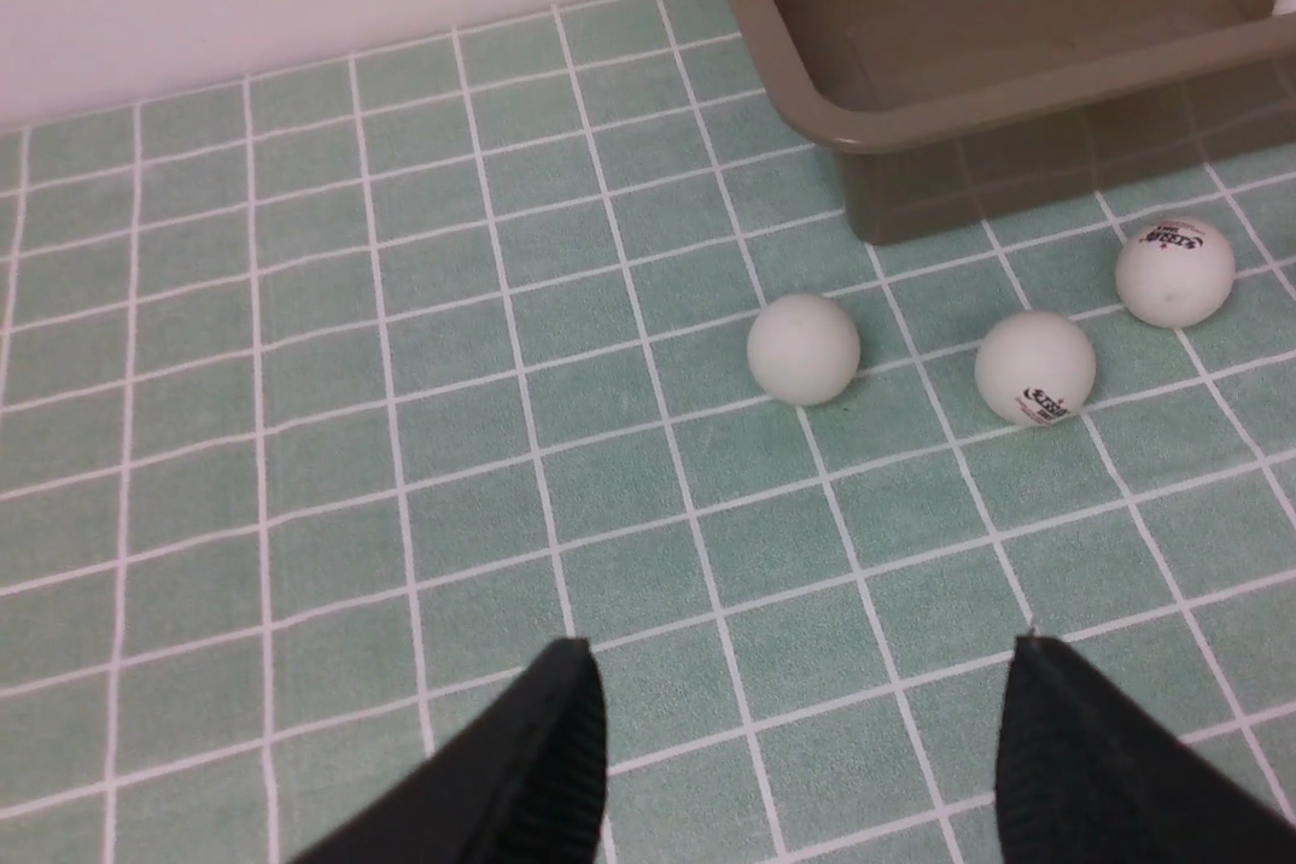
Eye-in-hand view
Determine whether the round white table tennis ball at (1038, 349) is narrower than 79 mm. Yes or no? yes
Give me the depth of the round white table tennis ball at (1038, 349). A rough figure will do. Its depth is about 0.36 m.
